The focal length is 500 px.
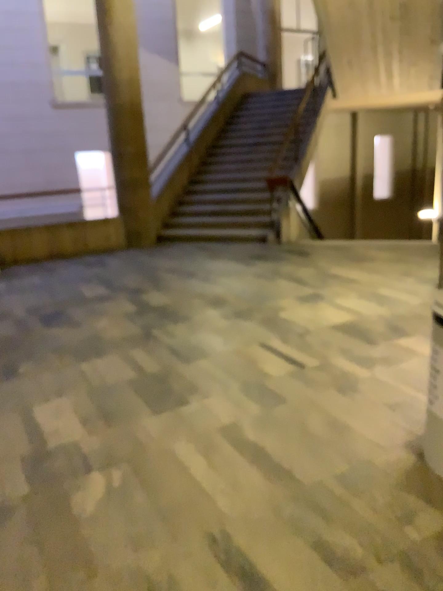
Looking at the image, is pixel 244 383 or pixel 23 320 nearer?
pixel 244 383

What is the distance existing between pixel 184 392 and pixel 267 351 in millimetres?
763

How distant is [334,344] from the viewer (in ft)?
11.4

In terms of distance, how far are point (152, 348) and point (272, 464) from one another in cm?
158

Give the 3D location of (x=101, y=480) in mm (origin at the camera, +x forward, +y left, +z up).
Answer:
(2150, 510, -819)

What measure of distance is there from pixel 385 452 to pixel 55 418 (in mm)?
1687

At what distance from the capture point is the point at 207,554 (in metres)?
1.73

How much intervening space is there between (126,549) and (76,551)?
180 mm

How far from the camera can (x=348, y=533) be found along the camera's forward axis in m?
1.79

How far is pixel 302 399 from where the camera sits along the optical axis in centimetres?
275

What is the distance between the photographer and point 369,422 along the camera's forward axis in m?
2.49

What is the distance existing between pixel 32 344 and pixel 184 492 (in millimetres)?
2188

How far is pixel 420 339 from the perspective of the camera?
11.4 ft

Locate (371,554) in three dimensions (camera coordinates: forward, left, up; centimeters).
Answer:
(170, -51, -90)

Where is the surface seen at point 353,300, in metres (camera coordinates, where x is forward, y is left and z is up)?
(4.43, -1.17, -0.10)

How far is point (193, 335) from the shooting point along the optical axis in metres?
3.79

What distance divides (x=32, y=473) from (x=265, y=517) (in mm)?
1061

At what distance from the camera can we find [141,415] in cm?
268

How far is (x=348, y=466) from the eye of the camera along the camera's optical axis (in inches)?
85.0
